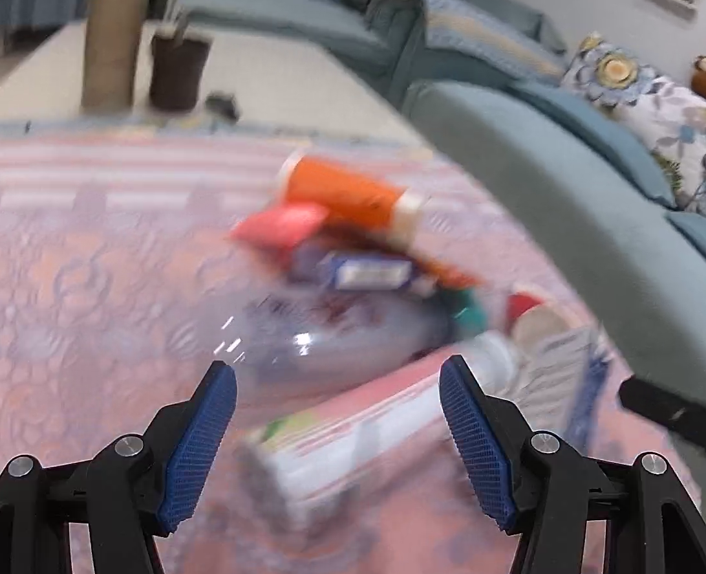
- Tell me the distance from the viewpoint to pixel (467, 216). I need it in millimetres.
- 444 millimetres
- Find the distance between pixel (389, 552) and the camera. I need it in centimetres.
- 17 centimetres
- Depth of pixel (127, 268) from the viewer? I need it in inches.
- 9 inches
